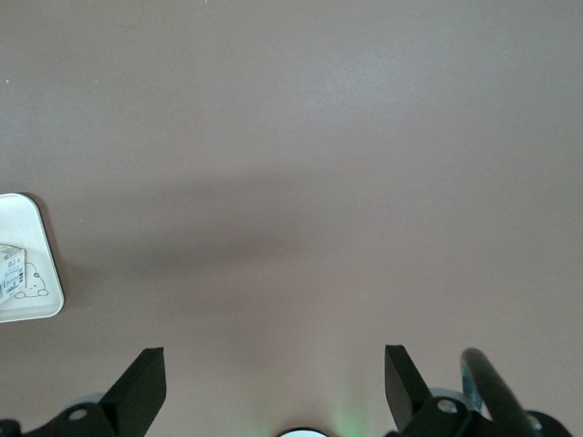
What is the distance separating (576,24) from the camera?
0.526 m

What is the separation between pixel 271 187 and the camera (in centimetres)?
59.7

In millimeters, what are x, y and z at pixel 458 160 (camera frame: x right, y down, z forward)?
(261, -91, 578)

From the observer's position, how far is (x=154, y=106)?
57.1 cm

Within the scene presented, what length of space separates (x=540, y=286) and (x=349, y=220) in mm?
352

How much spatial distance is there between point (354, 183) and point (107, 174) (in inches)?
15.50

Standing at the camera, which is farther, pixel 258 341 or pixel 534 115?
pixel 258 341

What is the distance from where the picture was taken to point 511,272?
622 mm

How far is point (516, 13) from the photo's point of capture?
1.721 feet

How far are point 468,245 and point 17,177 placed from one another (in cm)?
74.2

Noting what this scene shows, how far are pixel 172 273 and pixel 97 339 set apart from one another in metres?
0.193

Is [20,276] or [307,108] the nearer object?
[307,108]

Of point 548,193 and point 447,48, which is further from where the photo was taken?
point 548,193

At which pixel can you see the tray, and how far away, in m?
(32, 313), 0.656 m

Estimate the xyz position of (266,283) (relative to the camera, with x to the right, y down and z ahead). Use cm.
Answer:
(-4.2, 11.0, 63.7)

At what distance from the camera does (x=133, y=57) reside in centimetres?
55.4

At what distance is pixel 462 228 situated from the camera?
605 millimetres

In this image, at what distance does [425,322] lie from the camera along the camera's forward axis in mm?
649
